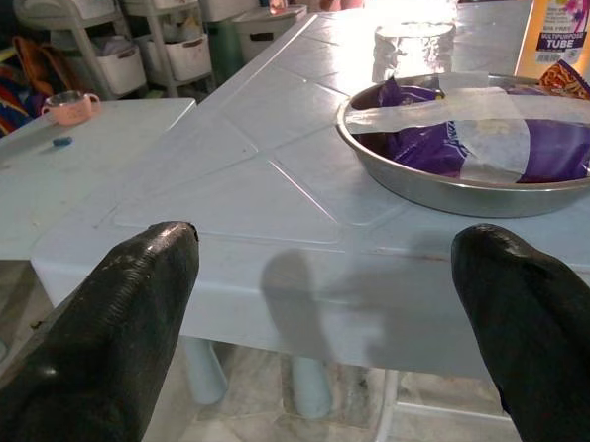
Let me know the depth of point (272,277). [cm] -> 17.8
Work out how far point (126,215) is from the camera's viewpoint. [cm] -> 23.1
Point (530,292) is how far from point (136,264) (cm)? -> 7.0
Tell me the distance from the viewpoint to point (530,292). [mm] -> 69
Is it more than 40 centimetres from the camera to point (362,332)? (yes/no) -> no
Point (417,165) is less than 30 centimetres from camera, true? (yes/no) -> yes
